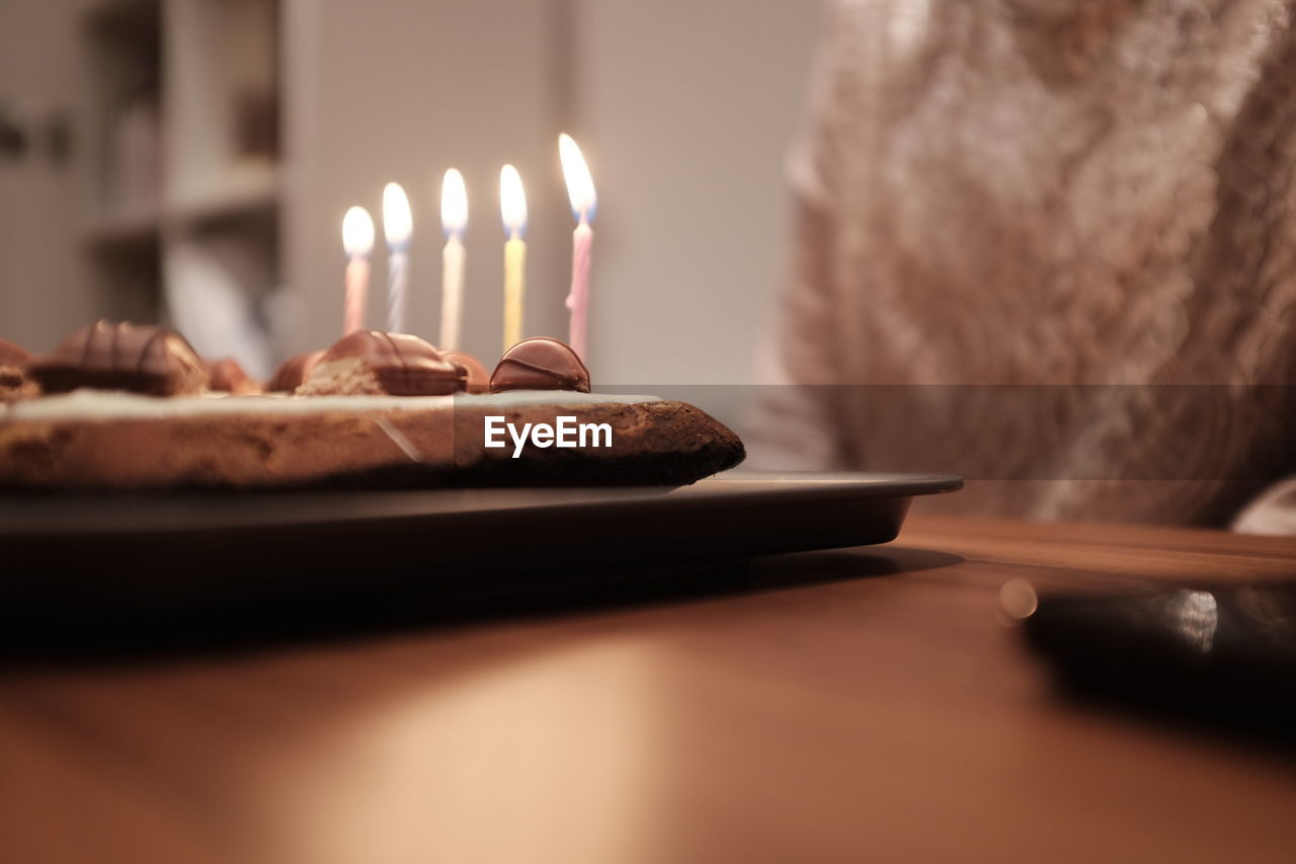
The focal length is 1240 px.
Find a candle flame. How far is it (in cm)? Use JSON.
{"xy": [577, 179], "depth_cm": 37.1}
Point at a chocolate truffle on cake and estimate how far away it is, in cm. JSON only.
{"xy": [122, 361], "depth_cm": 28.4}
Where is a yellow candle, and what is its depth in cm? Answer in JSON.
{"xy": [513, 252], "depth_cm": 37.5}
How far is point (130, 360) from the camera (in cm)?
28.5
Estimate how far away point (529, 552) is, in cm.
27.2
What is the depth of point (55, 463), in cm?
25.5
